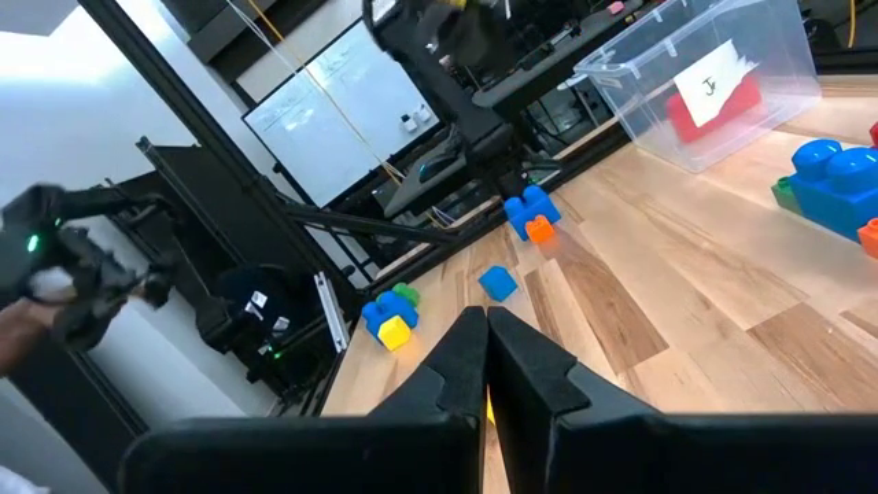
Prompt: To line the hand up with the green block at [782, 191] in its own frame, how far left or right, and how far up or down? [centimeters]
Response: 25.5 centimeters right, 2.5 centimeters down

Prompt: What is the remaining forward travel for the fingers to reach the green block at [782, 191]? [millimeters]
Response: 250 millimeters

